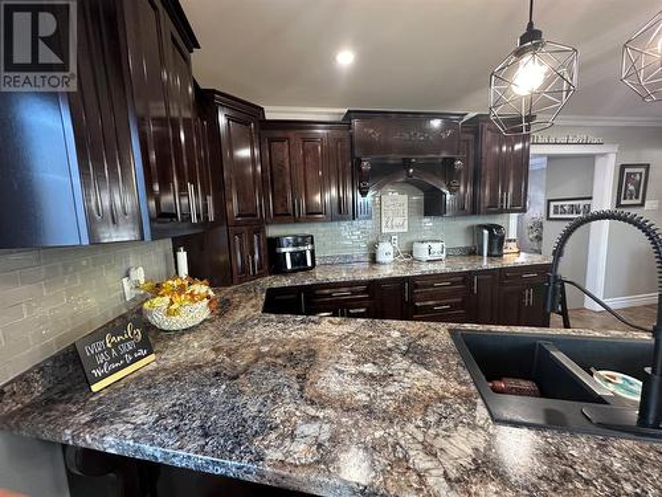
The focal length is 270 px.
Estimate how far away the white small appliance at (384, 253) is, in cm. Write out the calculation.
Endpoints: (384, 241), (384, 263)
Real span ≈ 24.2 cm
Span in pixels = 263 − 241 = 22 px
Depth = focal length × real span ÷ span in pixels = 270 × 24.2 ÷ 22 = 297.0 cm
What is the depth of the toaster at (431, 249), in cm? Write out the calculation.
Endpoints: (411, 252), (446, 249)
Real span ≈ 37.4 cm
Span in pixels = √((446 − 411)² + (252 − 249)²) = 35 px
Depth = focal length × real span ÷ span in pixels = 270 × 37.4 ÷ 35 = 288.5 cm
